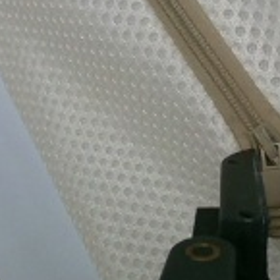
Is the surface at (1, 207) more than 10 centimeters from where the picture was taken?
yes
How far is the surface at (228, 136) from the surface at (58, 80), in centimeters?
approx. 6.6 centimeters
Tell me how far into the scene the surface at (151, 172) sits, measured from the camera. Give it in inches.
approx. 4.6 inches
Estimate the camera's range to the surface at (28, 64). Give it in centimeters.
approx. 15.6 centimeters
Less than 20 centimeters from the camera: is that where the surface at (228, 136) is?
yes
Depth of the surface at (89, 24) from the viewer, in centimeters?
approx. 12.5 centimeters
